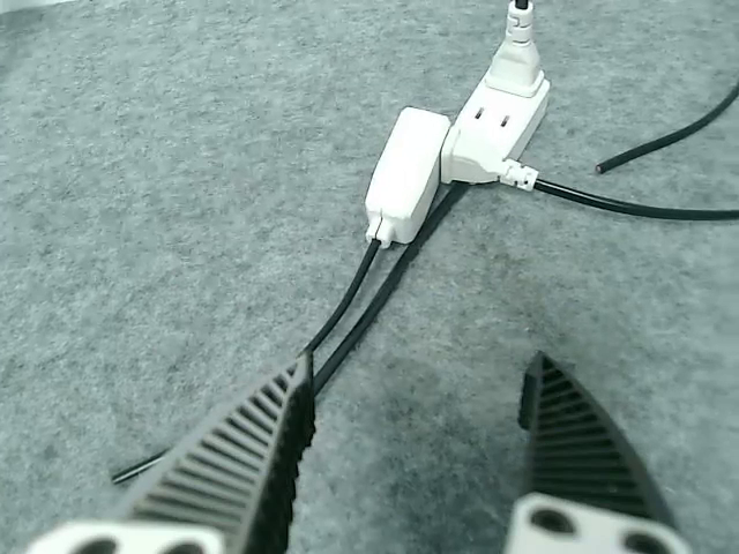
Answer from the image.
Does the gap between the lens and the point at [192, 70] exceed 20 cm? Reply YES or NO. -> YES
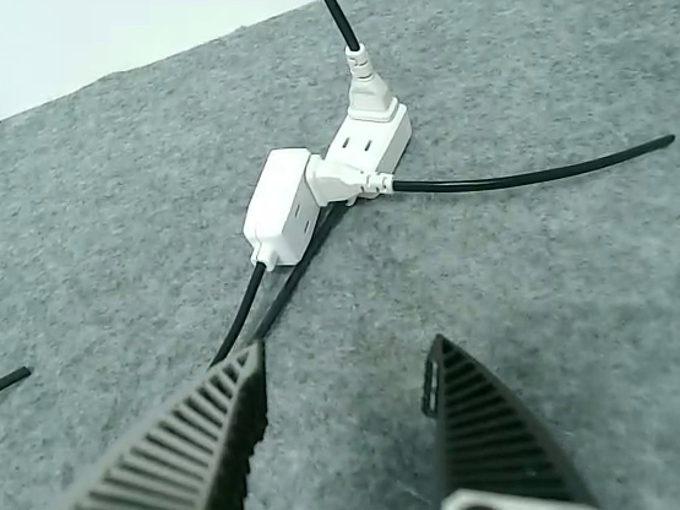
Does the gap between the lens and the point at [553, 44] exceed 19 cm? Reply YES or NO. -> YES
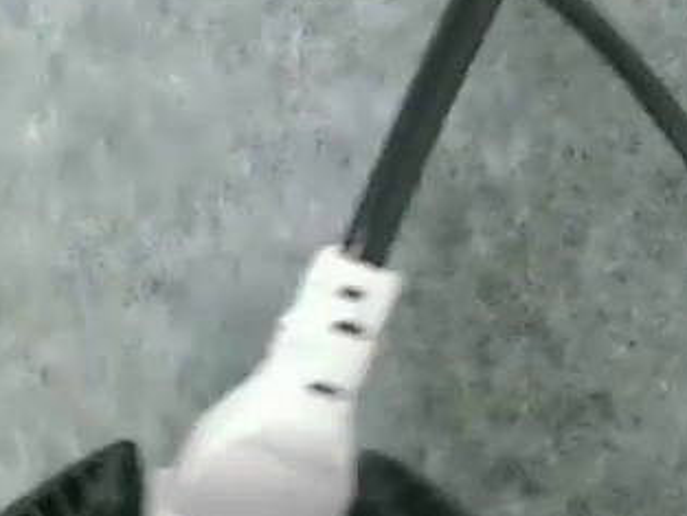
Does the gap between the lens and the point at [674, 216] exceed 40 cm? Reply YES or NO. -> NO
